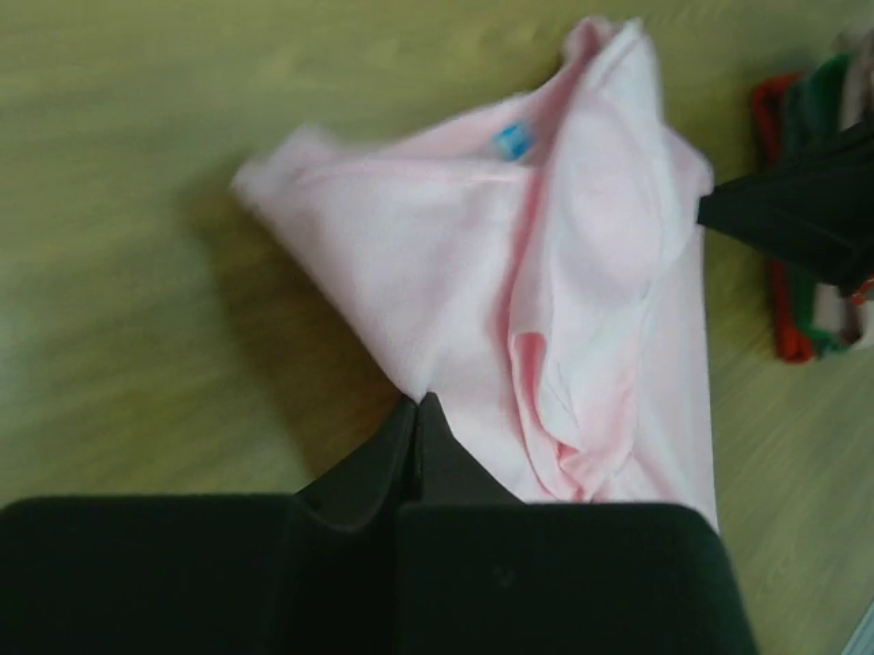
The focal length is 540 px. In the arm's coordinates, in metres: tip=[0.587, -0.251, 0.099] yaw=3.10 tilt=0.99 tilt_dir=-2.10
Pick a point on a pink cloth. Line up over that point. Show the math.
Pink cloth: at (526, 292)
Spot straight below the gripper: (321, 377)
Gap right in the image ≈ 0.064 m
Gap up in the image ≈ 0.032 m
Image right, in the arm's axes = (cos(yaw), sin(yaw)) = (cos(3.10), sin(3.10)) = (-0.999, 0.042)
Image up, in the arm's axes = (-sin(yaw), cos(yaw)) = (-0.042, -0.999)
Move = gap right × image right + gap up × image up = 0.064 × (-0.999, 0.042) + 0.032 × (-0.042, -0.999) = (-0.065, -0.029) m
Goal = tip + move = (0.587, -0.251) + (-0.065, -0.029) = (0.522, -0.280) m
Distance to move = √((-0.065)² + (-0.029)²) = 0.071 m
Lined up to begin with (within 0.02 m)? 0.071 ≥ 0.02, so no
